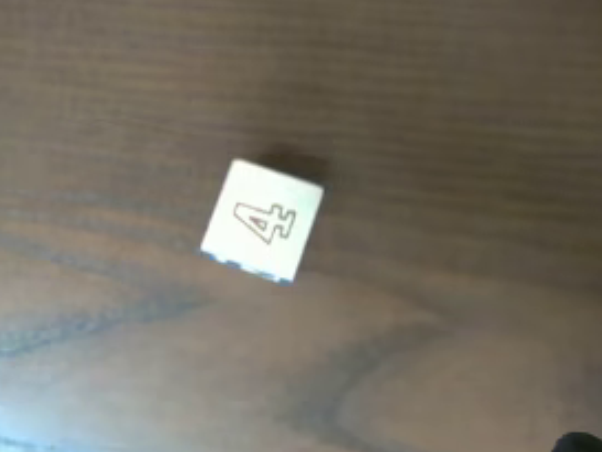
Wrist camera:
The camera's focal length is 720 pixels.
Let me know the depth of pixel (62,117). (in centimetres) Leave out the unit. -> 24.7
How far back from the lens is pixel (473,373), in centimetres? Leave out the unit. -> 24.8
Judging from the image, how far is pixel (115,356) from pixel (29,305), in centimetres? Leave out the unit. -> 3.5
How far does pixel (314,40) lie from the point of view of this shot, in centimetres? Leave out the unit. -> 25.7
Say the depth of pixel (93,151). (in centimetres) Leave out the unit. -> 24.7
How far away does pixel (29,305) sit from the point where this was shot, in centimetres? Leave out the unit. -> 23.8
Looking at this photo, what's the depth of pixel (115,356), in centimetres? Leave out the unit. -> 23.9
